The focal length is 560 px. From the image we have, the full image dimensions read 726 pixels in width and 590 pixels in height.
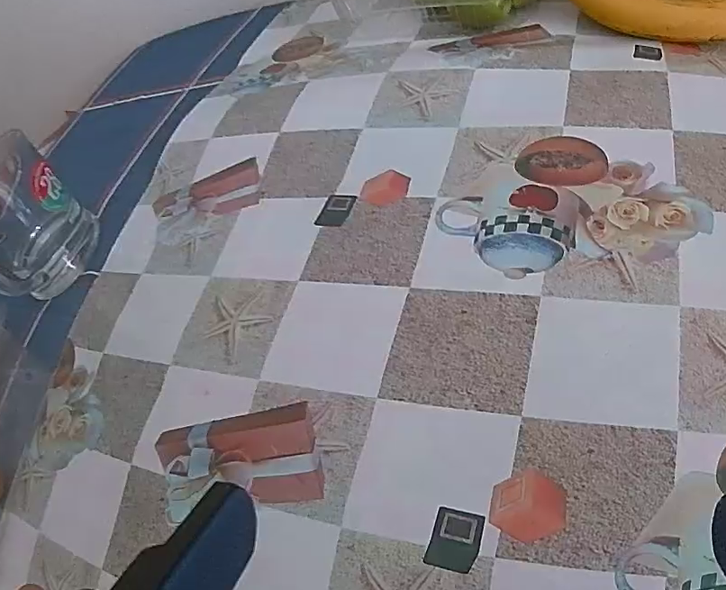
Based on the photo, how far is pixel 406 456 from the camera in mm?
231

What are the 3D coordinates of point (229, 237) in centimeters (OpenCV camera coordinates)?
(-8.8, -3.8, 35.4)

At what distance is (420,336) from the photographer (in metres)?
0.263

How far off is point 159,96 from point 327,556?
493 millimetres

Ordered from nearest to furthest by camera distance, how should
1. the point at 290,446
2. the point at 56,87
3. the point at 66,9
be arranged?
the point at 290,446, the point at 66,9, the point at 56,87

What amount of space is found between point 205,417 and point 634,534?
0.213 meters

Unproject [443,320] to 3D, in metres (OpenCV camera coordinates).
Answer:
(0.039, 0.012, 0.264)

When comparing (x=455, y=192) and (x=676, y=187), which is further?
(x=455, y=192)

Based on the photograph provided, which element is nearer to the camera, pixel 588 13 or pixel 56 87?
pixel 588 13

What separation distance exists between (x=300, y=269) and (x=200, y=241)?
9.0 cm

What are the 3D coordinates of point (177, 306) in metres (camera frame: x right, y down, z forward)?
(-0.117, 0.006, 0.335)

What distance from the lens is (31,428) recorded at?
0.328 m

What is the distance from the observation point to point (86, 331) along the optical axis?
1.174 feet

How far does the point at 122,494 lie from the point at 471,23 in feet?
1.362

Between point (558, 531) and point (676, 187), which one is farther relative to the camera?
point (676, 187)

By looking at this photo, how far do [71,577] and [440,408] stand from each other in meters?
0.233

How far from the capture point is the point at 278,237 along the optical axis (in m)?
0.337

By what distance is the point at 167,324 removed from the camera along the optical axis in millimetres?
329

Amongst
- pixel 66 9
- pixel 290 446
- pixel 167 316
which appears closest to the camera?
pixel 290 446

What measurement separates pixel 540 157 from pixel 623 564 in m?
0.225

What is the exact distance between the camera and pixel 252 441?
0.858 ft

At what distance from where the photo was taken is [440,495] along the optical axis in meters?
0.215

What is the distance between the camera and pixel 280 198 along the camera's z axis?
0.358 metres
